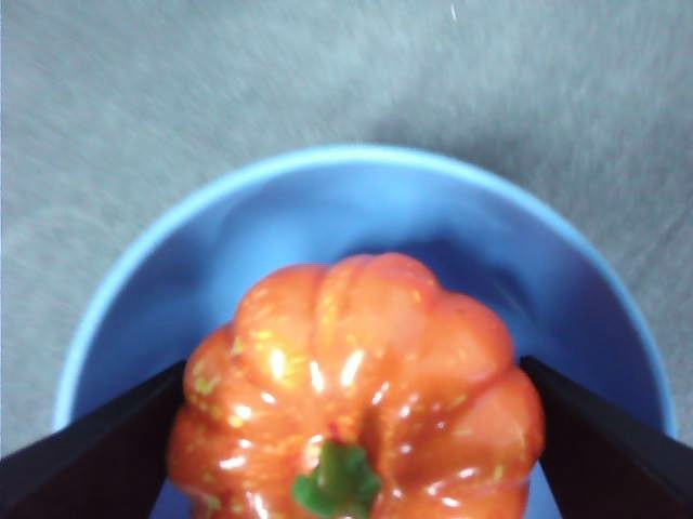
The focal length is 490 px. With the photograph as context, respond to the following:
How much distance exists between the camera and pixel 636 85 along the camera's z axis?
162mm

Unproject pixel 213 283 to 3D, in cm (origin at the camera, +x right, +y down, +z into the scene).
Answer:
(-4.0, 0.7, 13.8)

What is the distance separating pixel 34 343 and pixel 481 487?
159mm

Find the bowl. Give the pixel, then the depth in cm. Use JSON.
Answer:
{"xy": [357, 207], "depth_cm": 13.4}

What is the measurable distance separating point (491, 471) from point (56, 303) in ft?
0.509

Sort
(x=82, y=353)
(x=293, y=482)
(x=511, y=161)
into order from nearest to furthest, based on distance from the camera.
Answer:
(x=293, y=482) → (x=82, y=353) → (x=511, y=161)

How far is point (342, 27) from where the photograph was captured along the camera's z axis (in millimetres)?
169

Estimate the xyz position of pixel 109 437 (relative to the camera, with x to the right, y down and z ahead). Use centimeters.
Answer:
(-4.3, 3.2, 8.7)

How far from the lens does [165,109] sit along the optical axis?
171 mm

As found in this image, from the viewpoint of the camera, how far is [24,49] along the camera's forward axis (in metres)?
0.176

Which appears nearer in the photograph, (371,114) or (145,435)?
(145,435)

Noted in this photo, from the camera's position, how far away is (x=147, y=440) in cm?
9.9

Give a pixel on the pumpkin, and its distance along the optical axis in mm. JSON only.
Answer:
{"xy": [357, 378], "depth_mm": 81}

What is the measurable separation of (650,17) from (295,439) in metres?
0.175

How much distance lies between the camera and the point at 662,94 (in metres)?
0.161

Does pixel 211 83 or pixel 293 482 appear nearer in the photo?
pixel 293 482

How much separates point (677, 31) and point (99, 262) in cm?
21.1

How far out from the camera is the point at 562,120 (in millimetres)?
163

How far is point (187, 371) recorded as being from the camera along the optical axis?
95 mm
